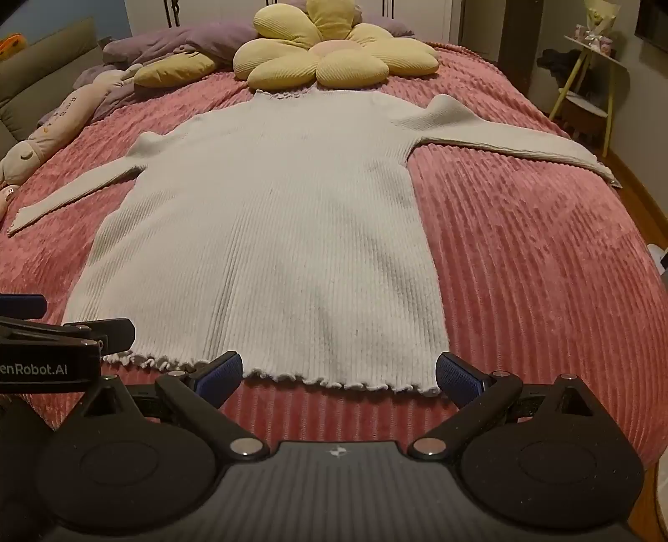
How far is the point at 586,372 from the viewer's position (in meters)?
0.196

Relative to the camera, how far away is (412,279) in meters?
0.236

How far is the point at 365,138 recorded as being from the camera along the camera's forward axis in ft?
1.278

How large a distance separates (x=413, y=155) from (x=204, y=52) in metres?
0.844

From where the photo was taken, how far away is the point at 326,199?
311 millimetres

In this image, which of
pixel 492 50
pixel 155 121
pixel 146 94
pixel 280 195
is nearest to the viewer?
pixel 280 195

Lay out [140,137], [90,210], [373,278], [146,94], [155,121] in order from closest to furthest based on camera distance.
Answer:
[373,278] → [90,210] → [140,137] → [155,121] → [146,94]

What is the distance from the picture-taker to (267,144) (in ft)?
1.315

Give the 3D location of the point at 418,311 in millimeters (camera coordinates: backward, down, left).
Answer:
(-229, 22, -60)

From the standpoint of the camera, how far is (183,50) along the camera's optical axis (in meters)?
0.735

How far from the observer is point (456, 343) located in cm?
21.9

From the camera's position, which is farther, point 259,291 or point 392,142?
point 392,142

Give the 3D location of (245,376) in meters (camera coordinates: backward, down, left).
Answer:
(-0.215, 0.069, 0.068)

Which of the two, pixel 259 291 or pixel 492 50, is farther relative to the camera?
pixel 492 50

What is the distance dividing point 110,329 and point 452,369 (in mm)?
169

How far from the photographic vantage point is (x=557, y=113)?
1.426 metres

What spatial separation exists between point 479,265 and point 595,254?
0.527 feet

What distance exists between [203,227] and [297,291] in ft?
0.450

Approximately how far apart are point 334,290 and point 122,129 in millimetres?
768

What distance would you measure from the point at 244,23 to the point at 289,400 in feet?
3.418

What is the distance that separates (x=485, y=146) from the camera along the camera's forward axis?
37.6cm

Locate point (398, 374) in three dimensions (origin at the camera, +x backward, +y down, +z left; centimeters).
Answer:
(-20.5, 6.3, -4.2)
